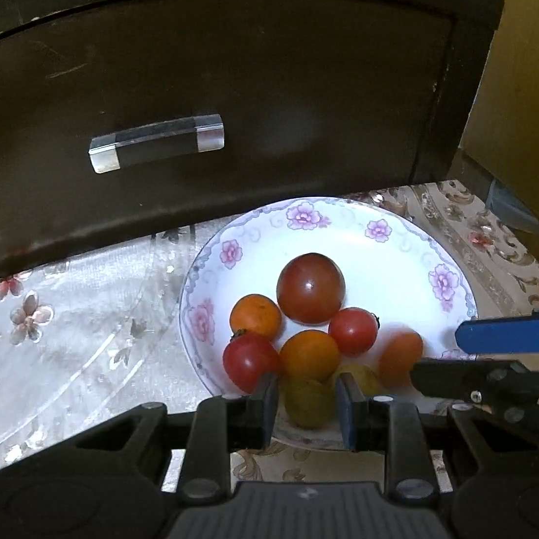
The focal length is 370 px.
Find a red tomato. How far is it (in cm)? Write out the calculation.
Pixel: (353, 327)
Opposite edges: (345, 355), (360, 308)
Size in pixels = √((360 - 345)² + (355 - 308)²) = 49 px
Real size ≈ 2.8 cm
Depth = focal length · real size / size in pixels = 370 · 2.8 / 49 = 21.1 cm
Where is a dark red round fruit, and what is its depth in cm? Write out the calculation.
Pixel: (310, 285)
Opposite edges: (276, 289), (344, 289)
Size in pixels = 344 - 276 = 68 px
Real size ≈ 4.0 cm
Depth = focal length · real size / size in pixels = 370 · 4.0 / 68 = 21.8 cm
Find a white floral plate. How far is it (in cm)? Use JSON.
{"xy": [400, 274], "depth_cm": 25.4}
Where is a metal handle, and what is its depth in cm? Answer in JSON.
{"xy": [187, 135], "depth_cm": 20.9}
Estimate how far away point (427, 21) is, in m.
0.207
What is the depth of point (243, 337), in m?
0.186
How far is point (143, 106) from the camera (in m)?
0.195
